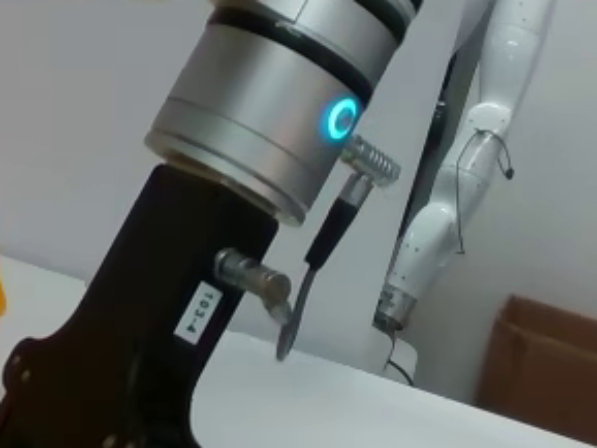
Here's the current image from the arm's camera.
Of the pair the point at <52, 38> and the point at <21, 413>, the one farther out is the point at <52, 38>.
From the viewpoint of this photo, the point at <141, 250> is 37 cm away.
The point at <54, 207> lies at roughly 87 cm from the camera.
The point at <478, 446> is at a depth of 75 cm.
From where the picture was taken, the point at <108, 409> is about 36 cm away.
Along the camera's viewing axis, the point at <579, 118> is 280 cm out.
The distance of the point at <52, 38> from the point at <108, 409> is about 54 cm.
